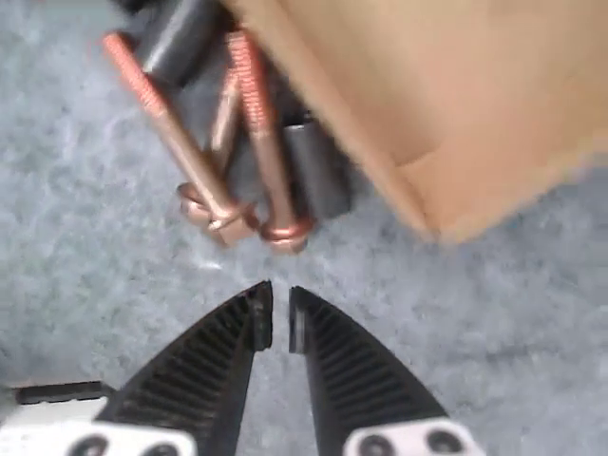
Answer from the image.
What's the distance from my viewpoint to the loose bolts at [258, 142]?
14.4cm
Compute the depth of pixel [218, 71] in camera coordinates.
14.5cm
distance from camera to pixel [324, 403]?
8.8cm
nearer the camera? pixel [136, 30] or pixel [507, 380]
pixel [136, 30]
